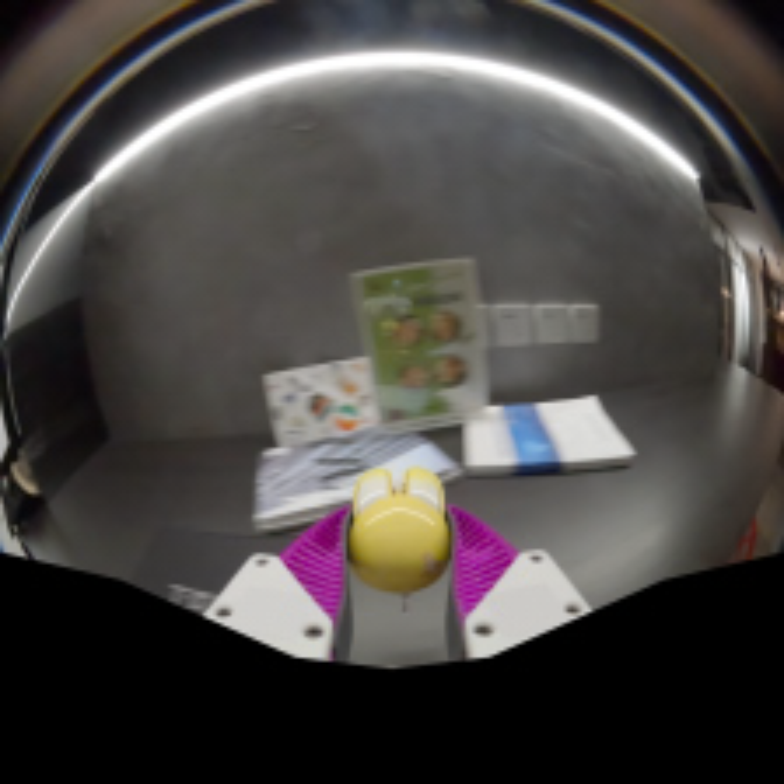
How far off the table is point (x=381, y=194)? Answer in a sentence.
Its height is 486 millimetres.
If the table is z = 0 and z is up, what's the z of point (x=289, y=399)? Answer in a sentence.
It's 92 millimetres up.
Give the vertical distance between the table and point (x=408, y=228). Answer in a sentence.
It's 407 millimetres up.
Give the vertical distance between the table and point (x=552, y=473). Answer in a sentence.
Its height is 0 millimetres.
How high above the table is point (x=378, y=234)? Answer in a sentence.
It's 398 millimetres up.
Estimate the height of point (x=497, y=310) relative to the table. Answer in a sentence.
Its height is 225 millimetres.
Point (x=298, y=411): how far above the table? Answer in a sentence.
It's 66 millimetres up.
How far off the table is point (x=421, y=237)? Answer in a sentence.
It's 385 millimetres up.
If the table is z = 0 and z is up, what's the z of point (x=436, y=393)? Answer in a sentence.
Its height is 82 millimetres.
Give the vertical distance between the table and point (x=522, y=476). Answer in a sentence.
It's 0 millimetres up.
